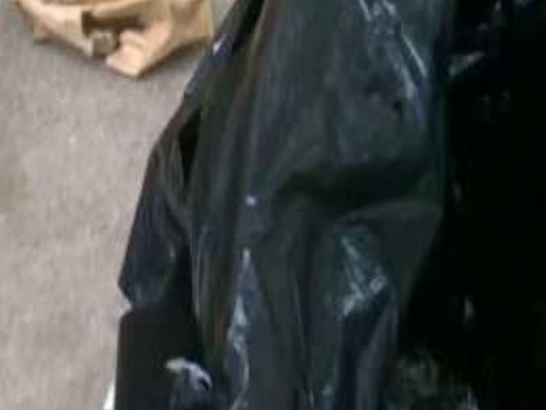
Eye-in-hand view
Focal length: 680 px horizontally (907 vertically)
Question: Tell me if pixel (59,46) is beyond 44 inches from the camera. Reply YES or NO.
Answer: NO

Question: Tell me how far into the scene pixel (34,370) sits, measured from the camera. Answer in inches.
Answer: 18.2 inches

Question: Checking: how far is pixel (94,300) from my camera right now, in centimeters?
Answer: 50.0 centimeters

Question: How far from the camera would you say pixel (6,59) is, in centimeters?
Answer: 62.8 centimeters

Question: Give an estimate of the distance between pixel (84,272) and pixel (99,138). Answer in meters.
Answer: 0.110 meters

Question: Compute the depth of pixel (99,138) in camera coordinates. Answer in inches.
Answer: 22.9 inches

